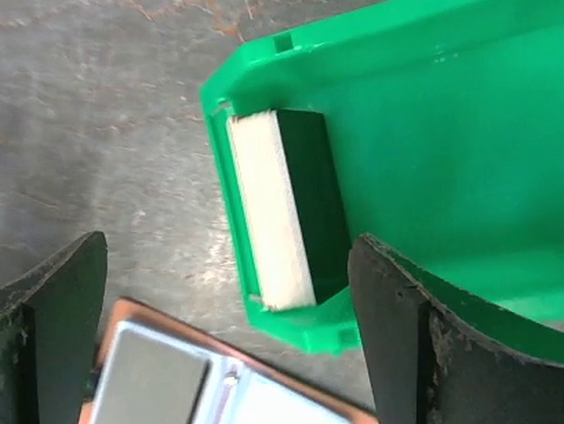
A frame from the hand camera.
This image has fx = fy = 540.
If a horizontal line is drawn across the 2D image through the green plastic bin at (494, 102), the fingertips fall below it.
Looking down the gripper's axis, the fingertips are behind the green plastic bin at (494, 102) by 10.4 centimetres.
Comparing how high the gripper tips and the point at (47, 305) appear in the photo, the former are higher.
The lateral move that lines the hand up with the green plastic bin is 12.5 centimetres to the right.
